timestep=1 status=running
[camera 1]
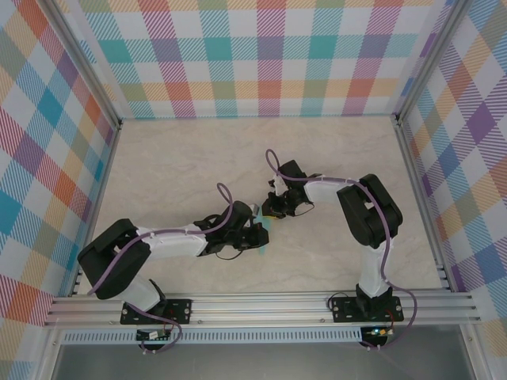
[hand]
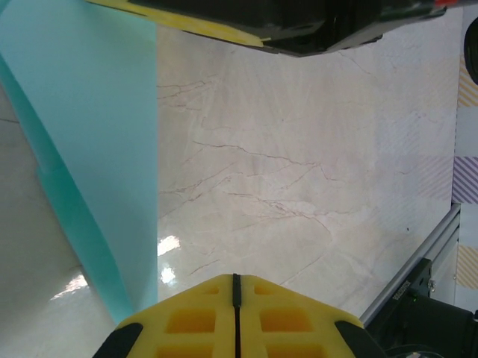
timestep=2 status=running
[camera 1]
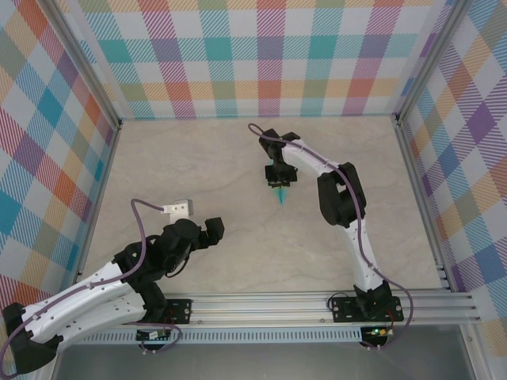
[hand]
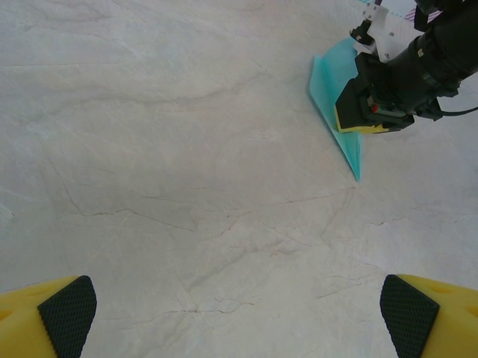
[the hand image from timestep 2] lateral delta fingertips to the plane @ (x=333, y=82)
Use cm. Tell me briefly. Best guess: 13.5cm right.
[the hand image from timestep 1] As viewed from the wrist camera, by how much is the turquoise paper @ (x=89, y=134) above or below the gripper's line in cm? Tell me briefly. 4.2cm up relative to the gripper axis.
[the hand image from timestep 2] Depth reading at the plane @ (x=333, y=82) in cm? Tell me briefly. That's 39.8cm.
